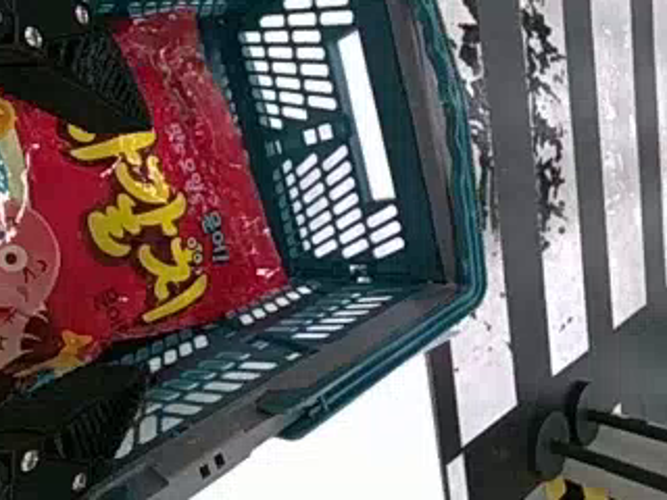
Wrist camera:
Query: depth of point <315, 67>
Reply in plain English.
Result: The distance between the lens and point <315, 67> is 0.253 m.
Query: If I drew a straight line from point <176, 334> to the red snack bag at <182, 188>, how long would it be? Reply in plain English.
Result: A straight line from point <176, 334> to the red snack bag at <182, 188> would be 0.091 m long.
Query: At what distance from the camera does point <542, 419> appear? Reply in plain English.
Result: The z-distance from the camera to point <542, 419> is 2.122 m.
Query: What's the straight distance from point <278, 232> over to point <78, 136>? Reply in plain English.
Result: The segment joining point <278, 232> and point <78, 136> has a length of 0.149 m.
